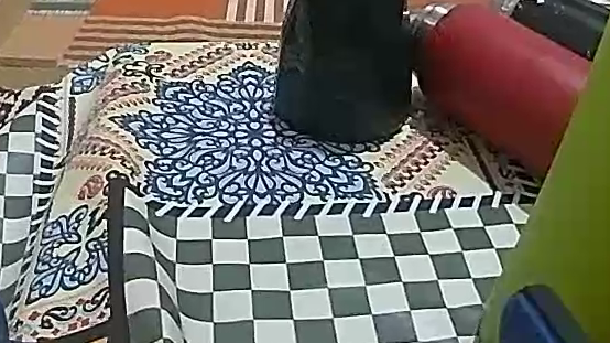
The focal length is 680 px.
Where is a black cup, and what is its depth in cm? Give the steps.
Location: (342, 47)
Opposite edges: (282, 34), (410, 46)
Size in the image = sqrt((410 - 282)^2 + (46 - 34)^2) = 129 px
Physical size ≈ 6.4 cm
Distance = focal length * physical size / size in the image = 680 * 6.4 / 129 = 33.7 cm
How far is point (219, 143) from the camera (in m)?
0.334
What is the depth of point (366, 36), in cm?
31.7
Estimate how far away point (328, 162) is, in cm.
32.4
